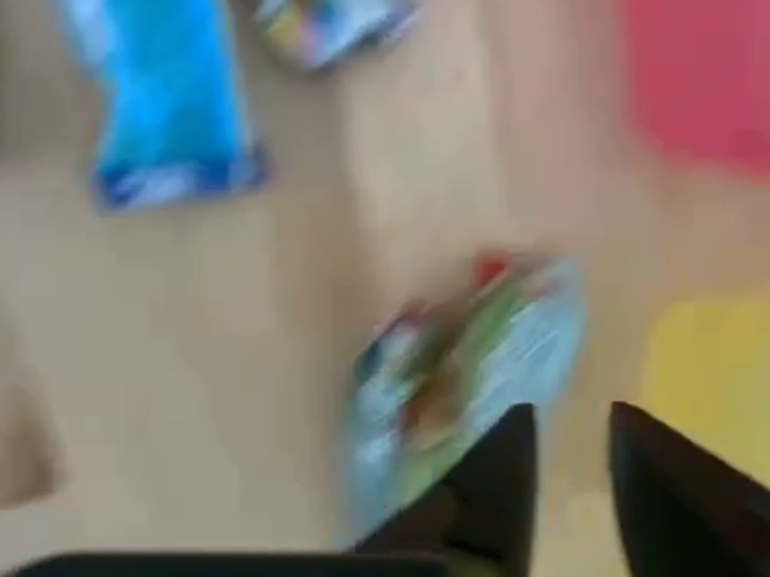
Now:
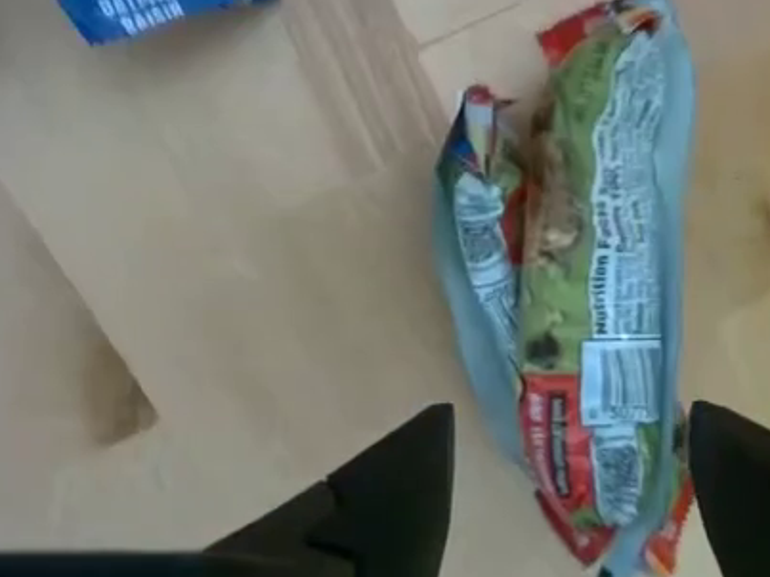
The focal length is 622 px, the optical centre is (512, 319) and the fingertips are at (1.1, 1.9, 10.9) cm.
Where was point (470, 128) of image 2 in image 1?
[396, 341]
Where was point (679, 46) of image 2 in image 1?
[574, 303]
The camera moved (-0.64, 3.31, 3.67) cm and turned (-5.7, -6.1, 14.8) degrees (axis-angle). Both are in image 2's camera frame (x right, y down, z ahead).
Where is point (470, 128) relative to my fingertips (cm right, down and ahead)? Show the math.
In image 1: (396, 341)
Lens distortion: small
With the camera's turn undone = (396, 341) rotated by (5.7, 6.1, -14.8) degrees = (464, 300)
Shift in y = 300 - 128 = 172 px
Pixels from centre = 300 - 319 = -19 px
Depth = (focal length * move down - pixels from centre * move ahead) / shift = (622 * 3.31 - (-19) * 3.67) / 172 = (2058.82 - (-69.73)) / 172 = 2128.55 / 172 = 12.4 cm
Right of the camera = (x - centre x) * depth / focal length = (470 - 512) * 12.4 / 622 = -0.8 cm
Down from the camera = (y - centre y) * depth / focal length = (128 - 319) * 12.4 / 622 = -3.8 cm
Offset = (right, down, depth) - fingertips = (-0.8, -3.8, 12.4) - (1.1, 1.9, 10.9) = (-1.9, -5.7, 1.5) cm
Would closing now pinch that exact spot? no
